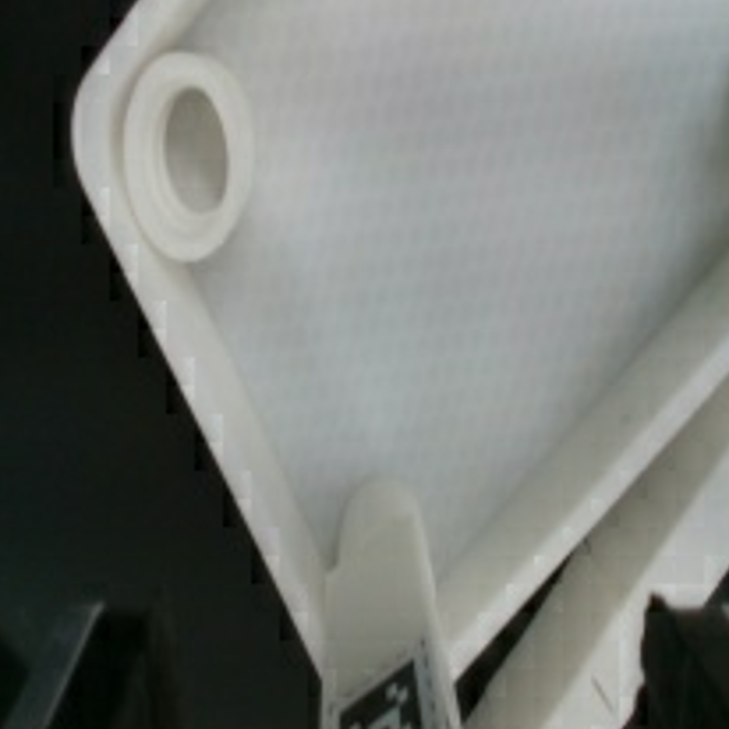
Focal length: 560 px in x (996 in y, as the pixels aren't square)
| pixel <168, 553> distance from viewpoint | 21 cm. |
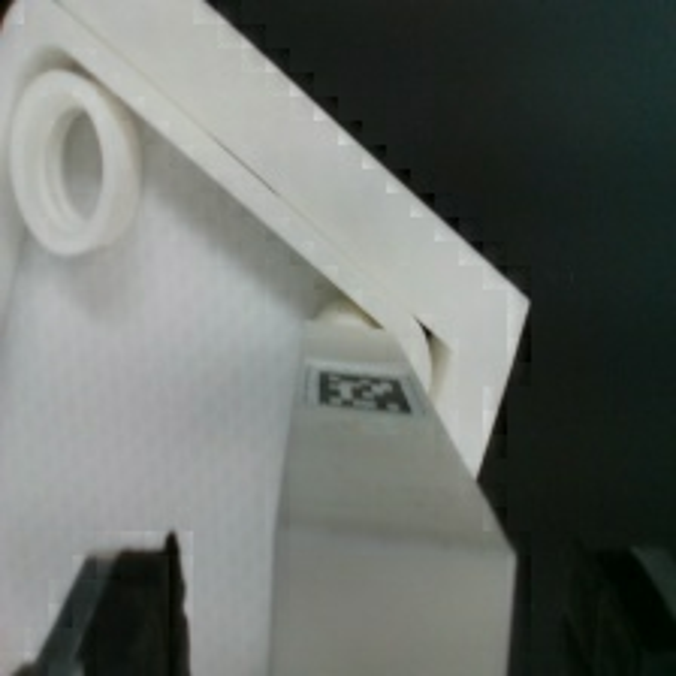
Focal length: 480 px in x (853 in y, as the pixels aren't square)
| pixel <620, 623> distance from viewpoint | 7 cm. |
